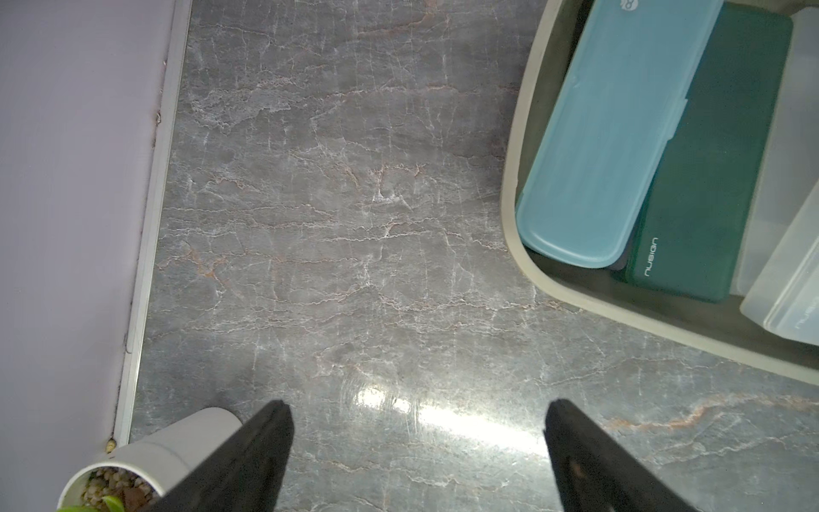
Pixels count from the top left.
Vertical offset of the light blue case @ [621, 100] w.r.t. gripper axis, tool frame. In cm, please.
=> 8.6cm up
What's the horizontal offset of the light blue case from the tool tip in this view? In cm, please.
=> 13.9cm right
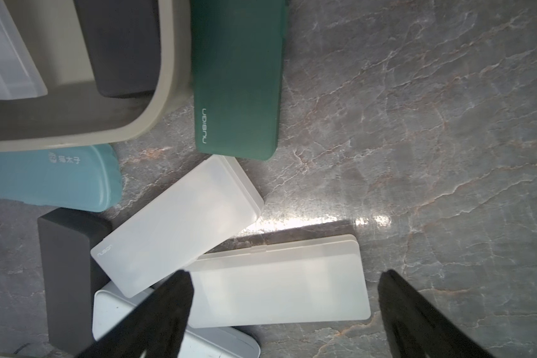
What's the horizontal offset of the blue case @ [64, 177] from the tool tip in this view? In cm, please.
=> 23.1cm left
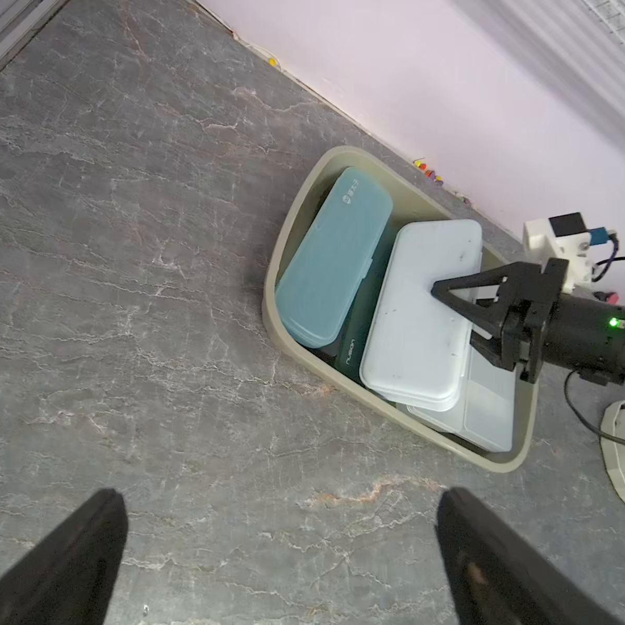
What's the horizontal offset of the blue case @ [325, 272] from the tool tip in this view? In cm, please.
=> 5.2cm right
